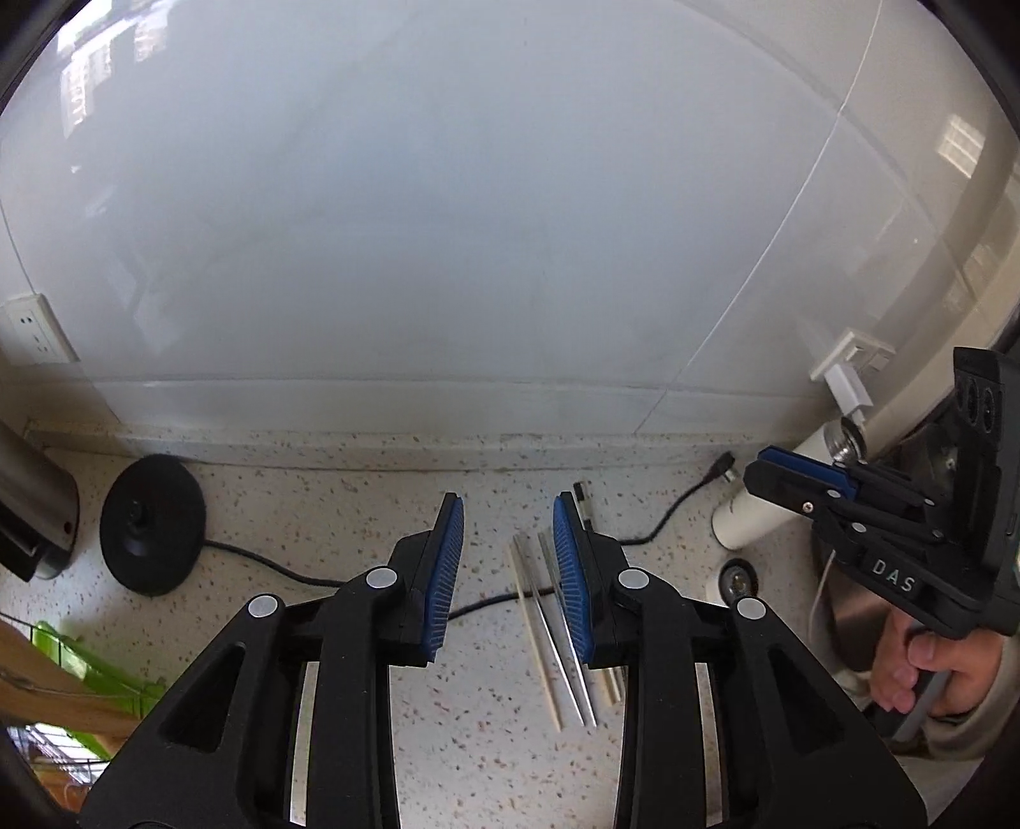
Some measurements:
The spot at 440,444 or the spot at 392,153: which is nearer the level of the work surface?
It's the spot at 440,444.
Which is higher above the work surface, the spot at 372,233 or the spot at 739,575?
It's the spot at 372,233.
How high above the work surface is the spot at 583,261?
Its height is 252 millimeters.
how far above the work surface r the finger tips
The tips are 249 millimeters up.
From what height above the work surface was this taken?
The camera is at 373 millimeters.
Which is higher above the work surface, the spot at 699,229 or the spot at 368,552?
It's the spot at 699,229.
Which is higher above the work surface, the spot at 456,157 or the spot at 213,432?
It's the spot at 456,157.
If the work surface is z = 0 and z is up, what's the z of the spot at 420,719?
Its height is 0 millimeters.
